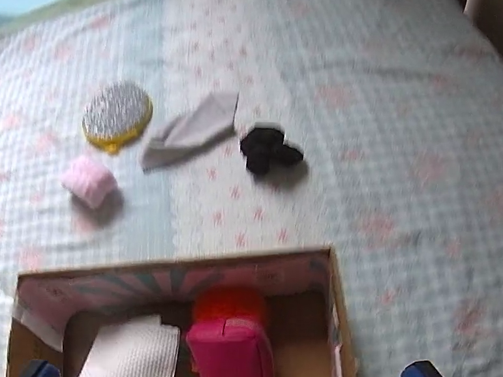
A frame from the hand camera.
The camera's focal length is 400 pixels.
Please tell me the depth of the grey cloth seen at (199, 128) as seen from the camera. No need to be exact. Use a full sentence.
Seen from the camera, the grey cloth seen at (199, 128) lies at a depth of 506 mm.
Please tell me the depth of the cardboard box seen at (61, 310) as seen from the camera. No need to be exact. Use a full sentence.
Seen from the camera, the cardboard box seen at (61, 310) lies at a depth of 417 mm.
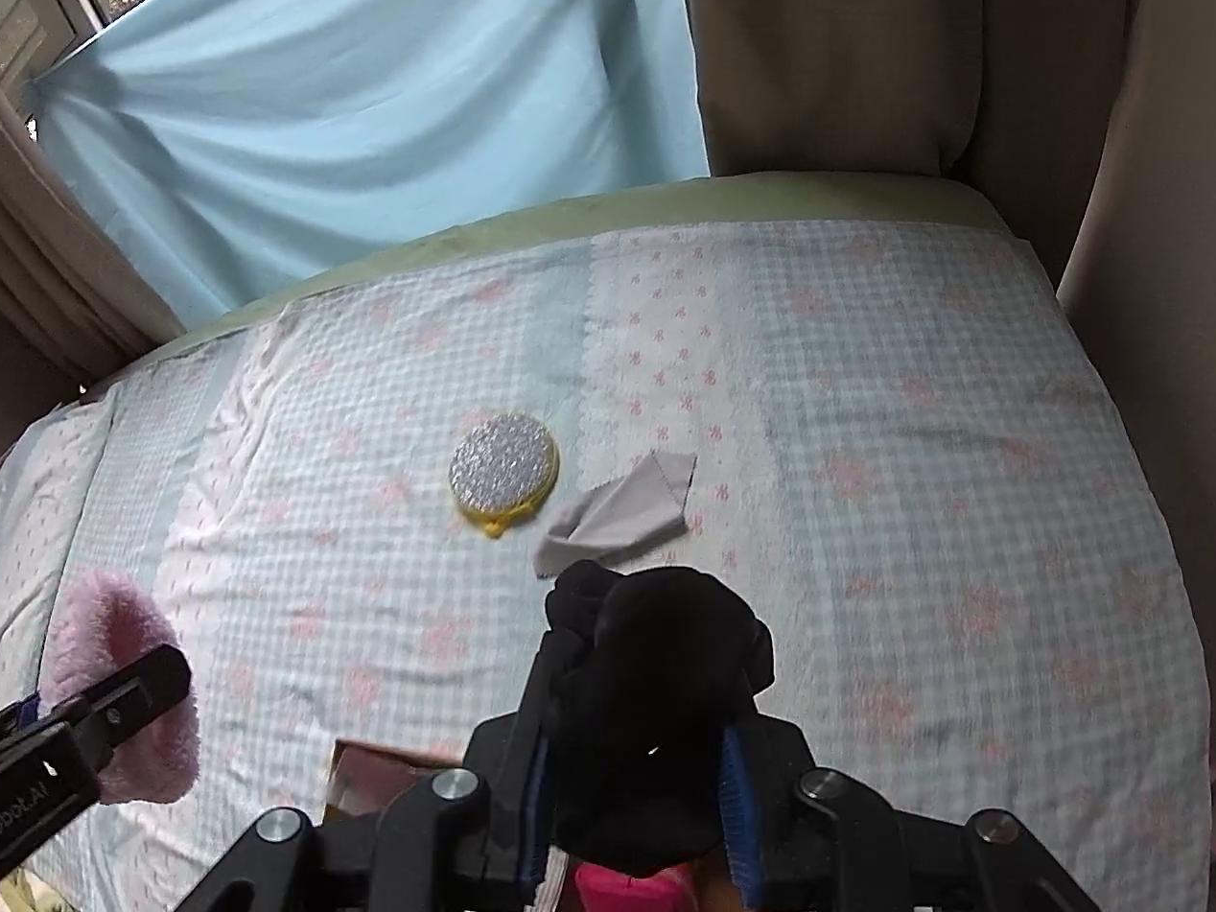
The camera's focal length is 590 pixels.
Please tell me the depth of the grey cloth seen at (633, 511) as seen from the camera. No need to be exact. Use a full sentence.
Seen from the camera, the grey cloth seen at (633, 511) lies at a depth of 485 mm.
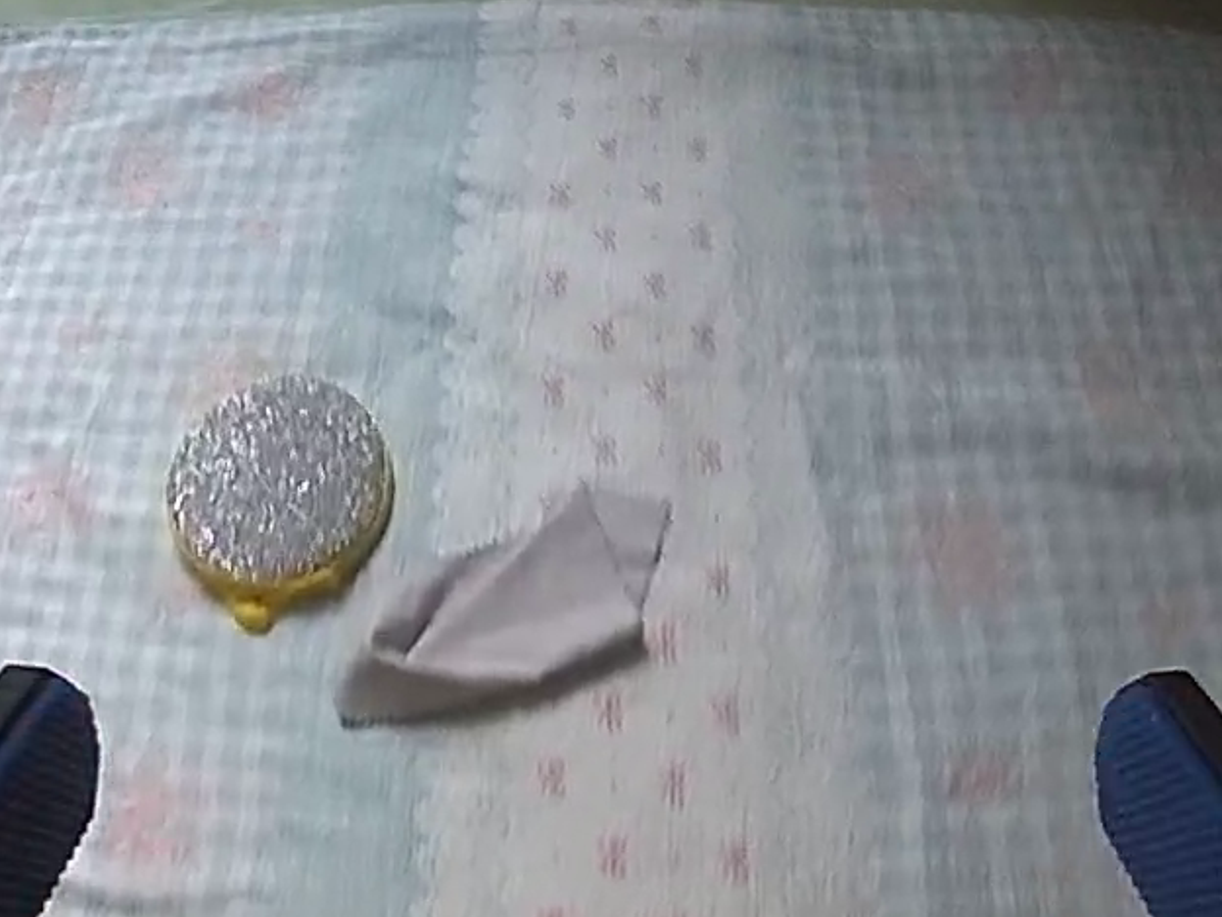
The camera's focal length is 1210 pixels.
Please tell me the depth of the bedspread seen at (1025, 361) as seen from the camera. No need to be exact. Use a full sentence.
Seen from the camera, the bedspread seen at (1025, 361) lies at a depth of 538 mm.
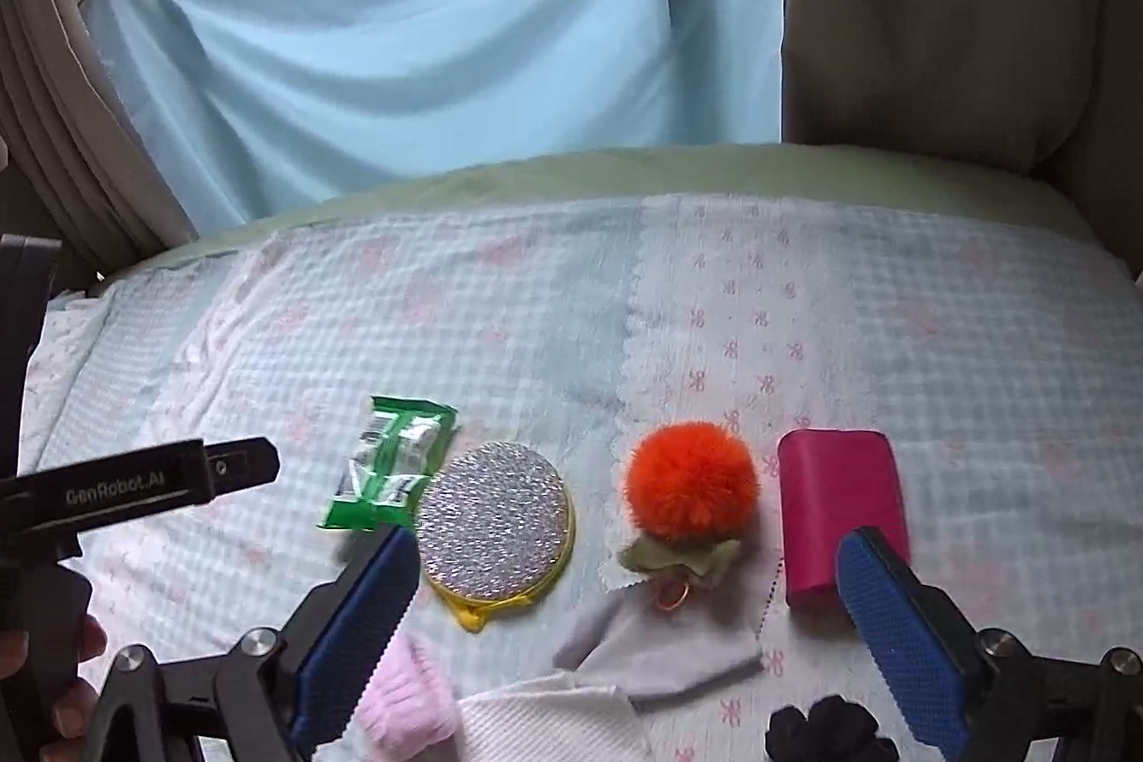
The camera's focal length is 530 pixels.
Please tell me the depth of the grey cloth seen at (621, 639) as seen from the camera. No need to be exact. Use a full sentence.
Seen from the camera, the grey cloth seen at (621, 639) lies at a depth of 264 mm.
